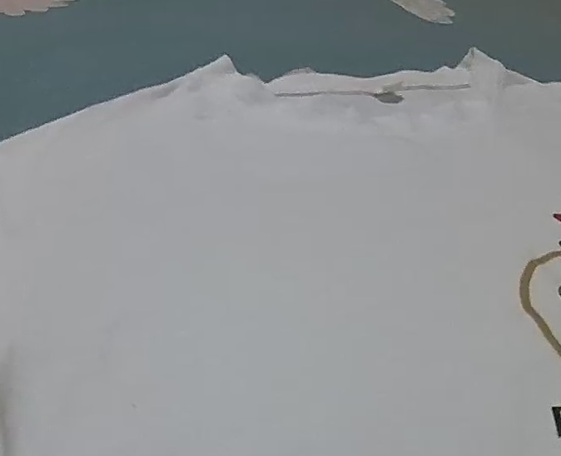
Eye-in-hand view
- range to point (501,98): 14.3 in
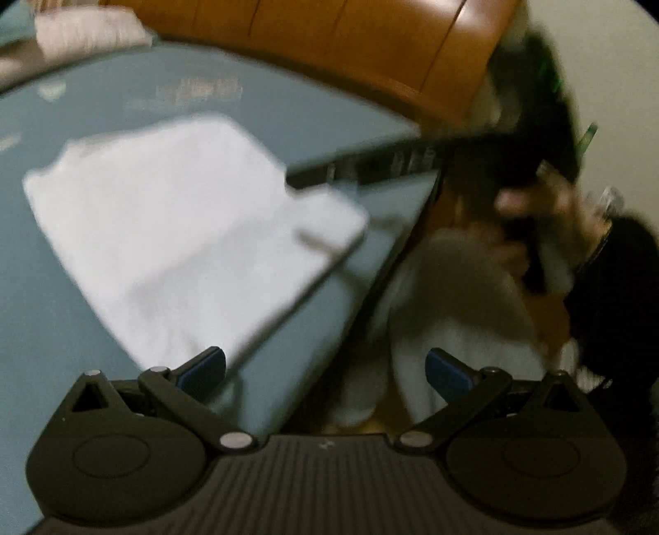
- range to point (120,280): 6.9 in
